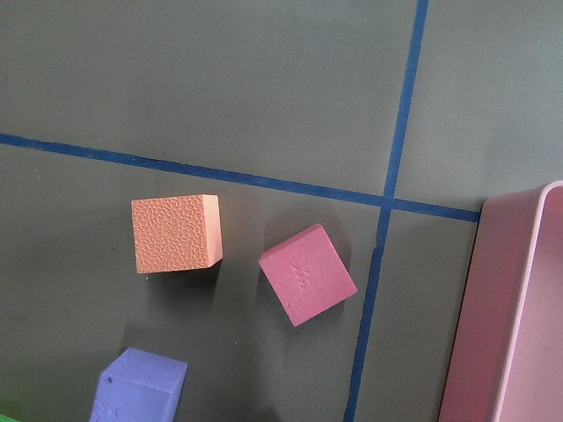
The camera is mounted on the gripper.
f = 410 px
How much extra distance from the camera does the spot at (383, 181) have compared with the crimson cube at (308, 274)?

54 millimetres

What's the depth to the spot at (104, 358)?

396 millimetres

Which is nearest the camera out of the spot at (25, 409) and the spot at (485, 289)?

The spot at (485, 289)

